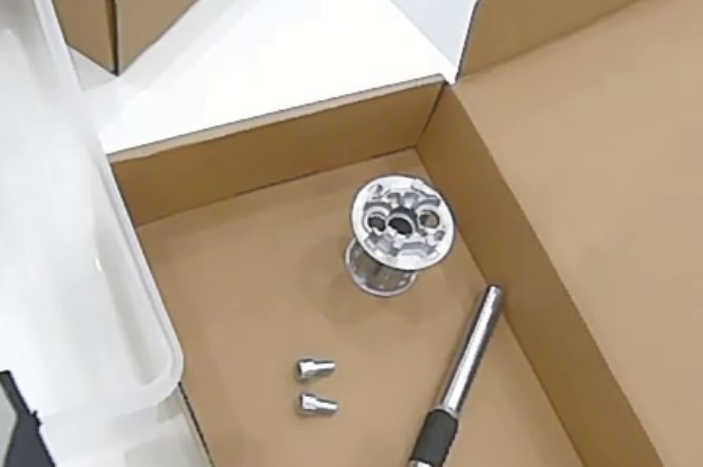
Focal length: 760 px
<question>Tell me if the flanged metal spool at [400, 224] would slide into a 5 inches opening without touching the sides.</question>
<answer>Yes</answer>
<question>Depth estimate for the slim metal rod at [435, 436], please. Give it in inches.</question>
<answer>Somewhere near 16.2 inches.</answer>
